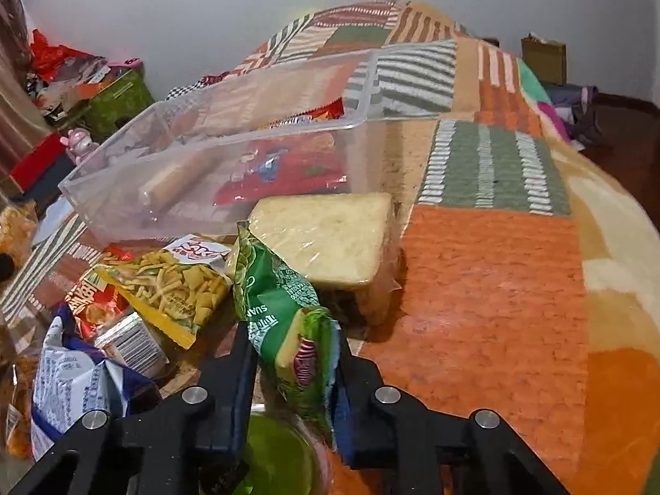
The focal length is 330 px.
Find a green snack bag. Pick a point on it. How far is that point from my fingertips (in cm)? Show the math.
Where the fingertips would meet: at (288, 344), depth ≈ 12.9 cm
Green snack bag: at (294, 333), depth ≈ 9.1 cm
Ahead = object depth - fingertip depth = 9.1 - 12.9 = -3.8 cm
Right of the fingertips ≈ 0.1 cm
Down from the fingertips ≈ -1.4 cm
Distance = √(ahead² + right² + down²) = √((-3.8)² + 0.1² + (-1.4)²) = 4.1 cm
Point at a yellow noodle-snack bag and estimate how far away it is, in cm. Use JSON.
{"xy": [175, 285], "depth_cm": 16.0}
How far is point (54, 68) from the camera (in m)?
1.444
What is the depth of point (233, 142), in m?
0.162
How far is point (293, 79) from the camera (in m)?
0.302
